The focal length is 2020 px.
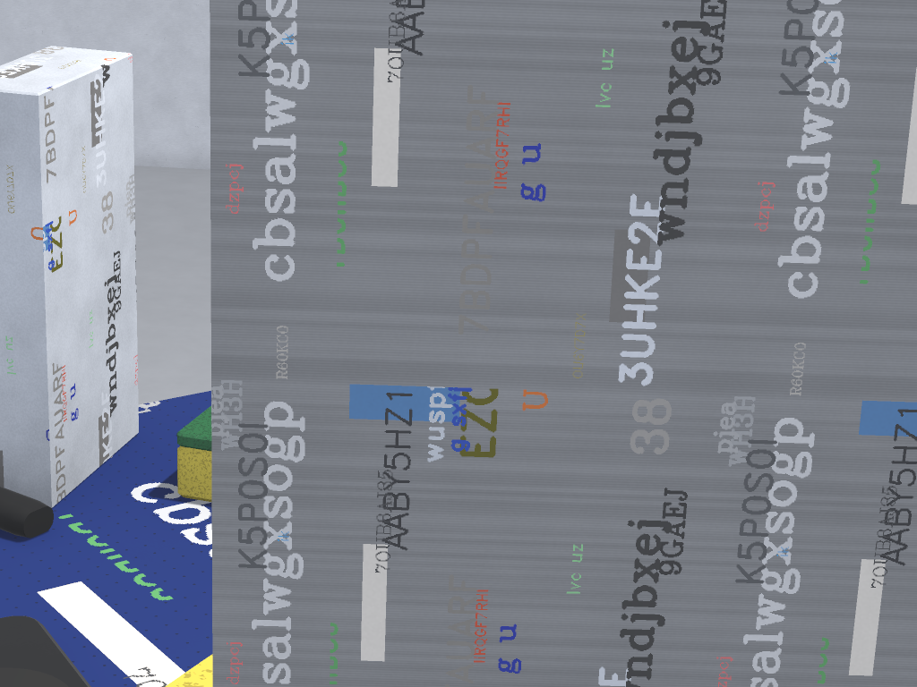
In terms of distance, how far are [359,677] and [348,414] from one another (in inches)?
2.46

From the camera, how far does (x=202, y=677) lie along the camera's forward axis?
0.64 meters

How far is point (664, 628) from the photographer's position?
443mm

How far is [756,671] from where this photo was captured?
446 millimetres

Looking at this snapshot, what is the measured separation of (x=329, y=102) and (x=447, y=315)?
51 mm

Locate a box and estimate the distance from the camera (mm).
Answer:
(66, 267), 812 mm

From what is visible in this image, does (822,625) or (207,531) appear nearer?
(822,625)

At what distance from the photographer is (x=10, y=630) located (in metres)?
0.71

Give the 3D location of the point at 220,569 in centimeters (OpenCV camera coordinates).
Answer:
(-5.2, 4.9, 43.7)

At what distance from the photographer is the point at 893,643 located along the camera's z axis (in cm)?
44.4

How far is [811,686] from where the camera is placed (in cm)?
44.7

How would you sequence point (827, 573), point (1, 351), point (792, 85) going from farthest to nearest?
point (1, 351) > point (827, 573) > point (792, 85)

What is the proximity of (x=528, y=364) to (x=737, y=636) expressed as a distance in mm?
79

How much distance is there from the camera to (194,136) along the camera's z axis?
418.6cm

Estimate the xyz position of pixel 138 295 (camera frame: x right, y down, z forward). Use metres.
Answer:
(-0.538, -0.080, 3.391)

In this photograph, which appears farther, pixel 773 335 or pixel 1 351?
pixel 1 351

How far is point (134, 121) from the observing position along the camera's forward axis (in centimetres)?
418.5

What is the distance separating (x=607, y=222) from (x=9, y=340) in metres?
0.45
